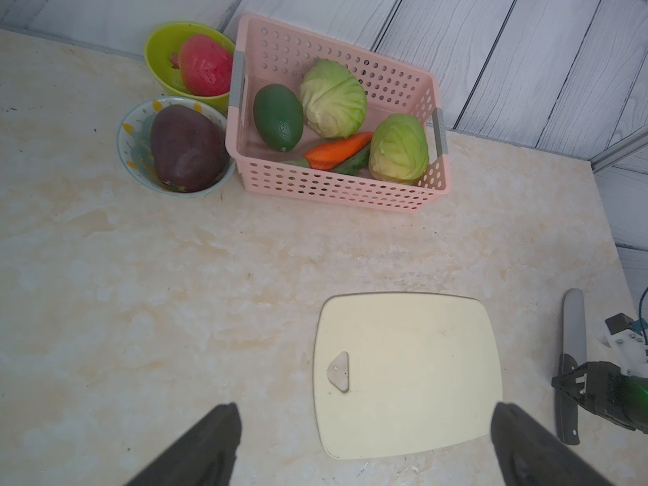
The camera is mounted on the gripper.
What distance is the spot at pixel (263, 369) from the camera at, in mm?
~329 mm
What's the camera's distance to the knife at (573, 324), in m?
~0.448 m
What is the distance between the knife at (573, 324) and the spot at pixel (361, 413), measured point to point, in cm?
~43.1 cm
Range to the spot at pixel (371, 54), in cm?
~40.7 cm
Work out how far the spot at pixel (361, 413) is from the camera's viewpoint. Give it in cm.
~33.4 cm
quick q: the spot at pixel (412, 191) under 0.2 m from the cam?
no
